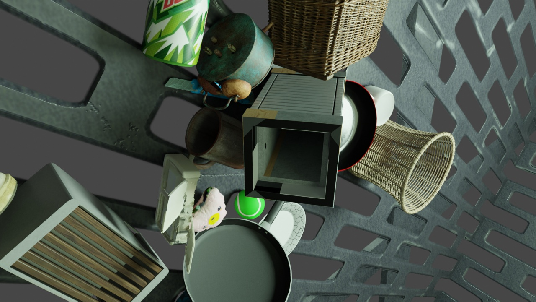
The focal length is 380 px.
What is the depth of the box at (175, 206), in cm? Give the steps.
Edge pixels: (193, 164), (185, 270)
Actual size ≈ 17.7 cm
Size in pixels = √((193 − 185)² + (270 − 164)²) = 106 px
Distance from the camera = focal length × actual size / size in pixels = 380 × 17.7 / 106 = 63.5 cm
